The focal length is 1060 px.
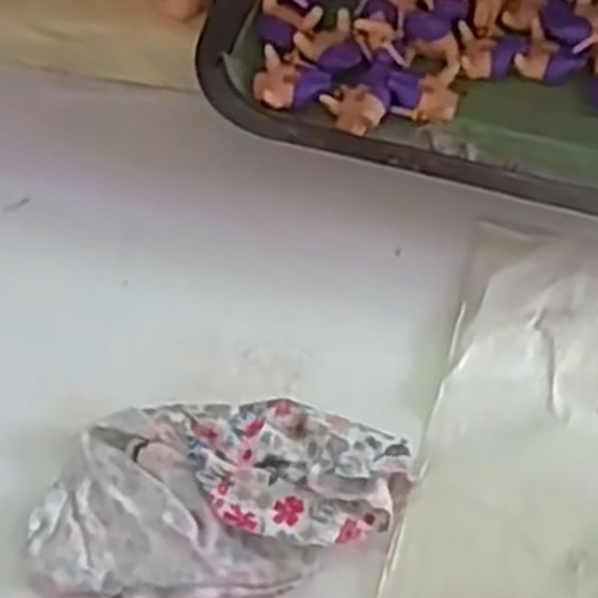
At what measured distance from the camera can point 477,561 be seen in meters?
0.384

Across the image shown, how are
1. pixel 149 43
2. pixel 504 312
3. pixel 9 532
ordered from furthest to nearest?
pixel 149 43, pixel 504 312, pixel 9 532

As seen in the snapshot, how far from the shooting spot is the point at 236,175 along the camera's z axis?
456mm

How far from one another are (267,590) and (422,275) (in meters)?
0.144

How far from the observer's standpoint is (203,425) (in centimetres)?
38.9

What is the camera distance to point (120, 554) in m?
0.374

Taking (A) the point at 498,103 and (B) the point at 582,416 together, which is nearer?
(B) the point at 582,416

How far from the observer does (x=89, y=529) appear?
0.379m

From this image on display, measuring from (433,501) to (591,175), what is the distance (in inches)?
6.13

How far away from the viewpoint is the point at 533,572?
38.1 cm

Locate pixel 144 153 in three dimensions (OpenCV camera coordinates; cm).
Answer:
(-6.7, -6.3, 45.9)

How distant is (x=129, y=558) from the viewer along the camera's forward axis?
1.224 feet

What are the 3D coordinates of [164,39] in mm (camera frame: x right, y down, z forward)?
(-60, -115, 476)

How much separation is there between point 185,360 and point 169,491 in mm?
60

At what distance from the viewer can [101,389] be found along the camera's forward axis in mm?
411

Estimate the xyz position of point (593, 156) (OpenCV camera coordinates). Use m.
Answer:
(0.123, -0.060, 0.451)

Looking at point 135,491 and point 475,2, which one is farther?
point 475,2

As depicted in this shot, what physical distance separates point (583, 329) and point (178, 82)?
20.3cm

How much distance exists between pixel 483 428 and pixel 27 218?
207 millimetres

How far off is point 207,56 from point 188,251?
83 mm

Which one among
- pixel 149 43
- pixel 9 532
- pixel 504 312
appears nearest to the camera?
pixel 9 532

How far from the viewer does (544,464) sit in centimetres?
40.1

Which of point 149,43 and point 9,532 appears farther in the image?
point 149,43
